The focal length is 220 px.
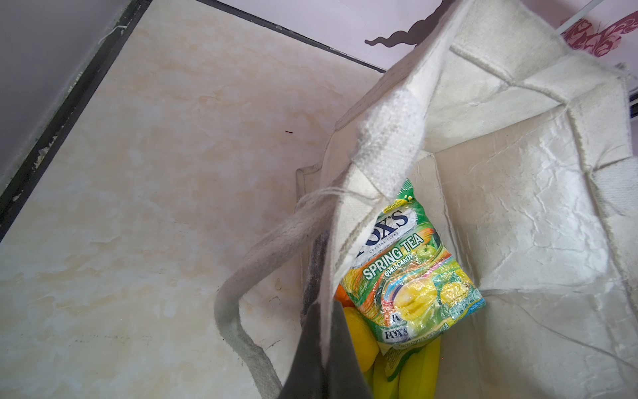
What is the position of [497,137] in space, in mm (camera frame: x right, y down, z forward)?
(160, -45, 203)

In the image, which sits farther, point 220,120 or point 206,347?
point 220,120

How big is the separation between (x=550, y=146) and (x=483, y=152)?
0.166 feet

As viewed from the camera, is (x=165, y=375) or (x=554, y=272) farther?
(x=165, y=375)

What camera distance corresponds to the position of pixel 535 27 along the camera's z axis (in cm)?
10.9

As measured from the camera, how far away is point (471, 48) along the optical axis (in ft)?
0.379

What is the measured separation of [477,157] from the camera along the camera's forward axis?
0.750 ft

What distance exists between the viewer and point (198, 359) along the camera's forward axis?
24.3cm

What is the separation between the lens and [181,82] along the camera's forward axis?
0.354m

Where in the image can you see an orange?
(341, 297)

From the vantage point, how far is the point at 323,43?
51.6cm

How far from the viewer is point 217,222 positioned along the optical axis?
0.298 metres

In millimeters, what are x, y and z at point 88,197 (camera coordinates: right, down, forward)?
(-276, 7, 262)

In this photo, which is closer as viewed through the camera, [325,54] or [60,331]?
[60,331]

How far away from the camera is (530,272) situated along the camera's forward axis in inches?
8.79

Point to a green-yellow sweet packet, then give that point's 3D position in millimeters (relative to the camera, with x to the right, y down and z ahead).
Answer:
[407,273], at (89, 81, 234)

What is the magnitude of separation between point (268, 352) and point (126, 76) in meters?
0.412

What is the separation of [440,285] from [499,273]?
67 mm

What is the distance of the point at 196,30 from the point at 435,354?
585 mm
